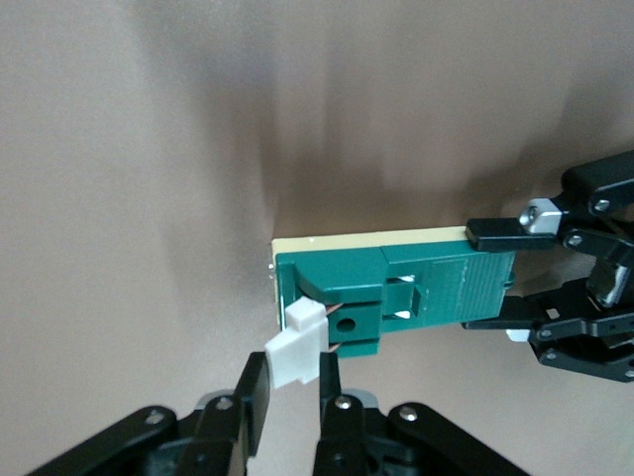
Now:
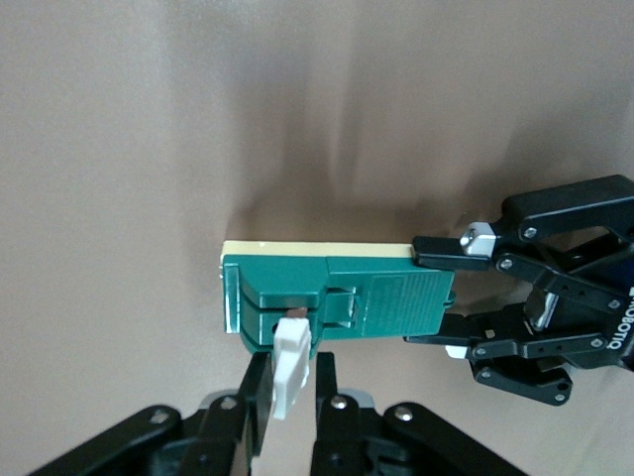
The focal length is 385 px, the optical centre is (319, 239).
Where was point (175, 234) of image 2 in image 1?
[221, 236]
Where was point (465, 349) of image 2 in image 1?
[527, 332]
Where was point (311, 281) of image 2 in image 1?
[372, 273]
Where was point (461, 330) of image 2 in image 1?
[521, 312]
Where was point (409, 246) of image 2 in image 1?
[463, 229]
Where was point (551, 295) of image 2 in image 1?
[622, 268]
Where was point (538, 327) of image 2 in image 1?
[607, 303]
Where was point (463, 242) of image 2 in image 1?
[523, 221]
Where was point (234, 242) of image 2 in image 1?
[282, 240]
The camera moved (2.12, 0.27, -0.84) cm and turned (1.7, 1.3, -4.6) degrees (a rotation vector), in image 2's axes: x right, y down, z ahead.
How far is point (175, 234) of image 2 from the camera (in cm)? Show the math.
In image 1: (221, 236)
Lens distortion: small
Without the rotation = (221, 236) rotated by (-1.7, -1.3, 4.6) degrees = (212, 239)
Shift in x = 212 - 175 = 37 px
Pixels from centre = 212 - 319 = -107 px
Depth = (focal length * move right - pixels from centre * move ahead) / shift = (385 * 2.12 - (-107) * (-0.84)) / 37 = (816.2 - 89.88) / 37 = 726.32 / 37 = 19.6 cm
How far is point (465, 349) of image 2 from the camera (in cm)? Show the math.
In image 1: (527, 332)
Lens distortion: small
Without the rotation = (527, 332) rotated by (-1.7, -1.3, 4.6) degrees = (509, 359)
Shift in x = 509 - 465 = 44 px
Pixels from centre = 509 - 319 = 190 px
Depth = (focal length * move right - pixels from centre * move ahead) / shift = (385 * 2.12 - 190 * (-0.84)) / 44 = (816.2 - (-159.6)) / 44 = 975.8 / 44 = 22.2 cm
